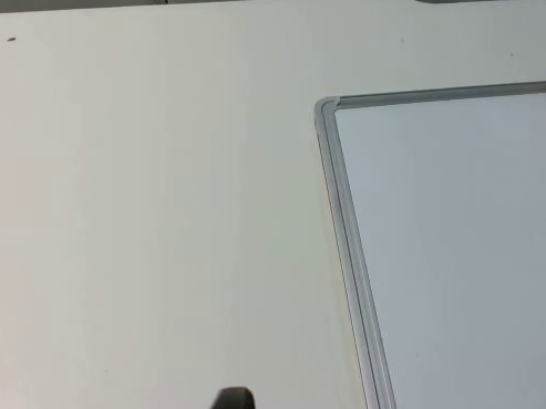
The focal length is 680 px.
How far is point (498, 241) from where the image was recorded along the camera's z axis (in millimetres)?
490

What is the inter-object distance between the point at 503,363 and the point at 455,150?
0.659 feet

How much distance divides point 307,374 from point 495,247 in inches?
6.68

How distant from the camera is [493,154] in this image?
556 mm

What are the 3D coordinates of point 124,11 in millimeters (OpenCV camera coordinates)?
(-158, -206, 745)

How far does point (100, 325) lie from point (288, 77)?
307 mm

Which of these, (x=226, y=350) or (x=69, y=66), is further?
(x=69, y=66)

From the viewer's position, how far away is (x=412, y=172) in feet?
1.784

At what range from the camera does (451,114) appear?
0.594 m

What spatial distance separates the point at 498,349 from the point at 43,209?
0.352 metres

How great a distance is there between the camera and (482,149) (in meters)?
0.560

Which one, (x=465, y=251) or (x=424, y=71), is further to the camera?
(x=424, y=71)

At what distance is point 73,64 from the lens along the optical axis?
676 millimetres

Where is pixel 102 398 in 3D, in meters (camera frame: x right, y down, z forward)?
(-0.106, 0.121, 0.421)

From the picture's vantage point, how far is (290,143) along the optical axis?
1.911 ft

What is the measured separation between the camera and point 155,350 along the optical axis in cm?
44.3

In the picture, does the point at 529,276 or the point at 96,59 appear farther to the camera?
the point at 96,59

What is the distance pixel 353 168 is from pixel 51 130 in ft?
0.875

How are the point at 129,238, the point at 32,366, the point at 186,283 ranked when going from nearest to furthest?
the point at 32,366, the point at 186,283, the point at 129,238

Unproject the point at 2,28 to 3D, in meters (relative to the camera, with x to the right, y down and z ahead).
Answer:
(-0.280, -0.182, 0.726)

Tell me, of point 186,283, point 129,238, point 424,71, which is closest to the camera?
point 186,283

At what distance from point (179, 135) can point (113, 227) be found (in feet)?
0.377

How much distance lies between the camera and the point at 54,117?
61.8cm
